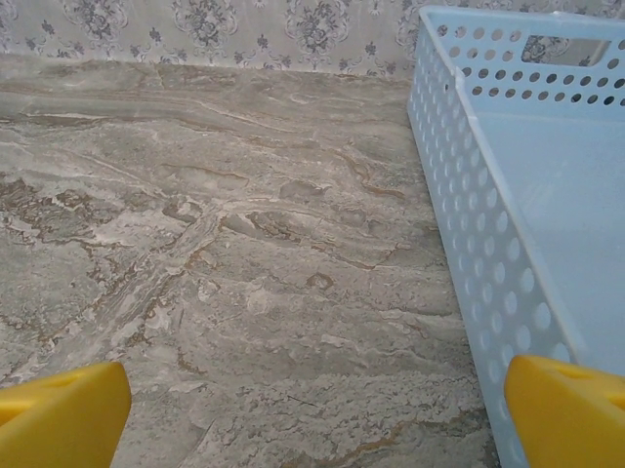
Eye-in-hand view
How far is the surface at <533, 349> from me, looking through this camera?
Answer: 12.5 cm
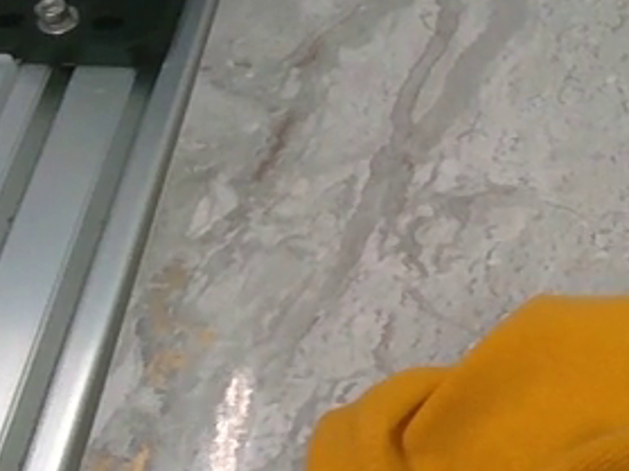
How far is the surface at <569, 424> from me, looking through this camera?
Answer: 18.6 cm
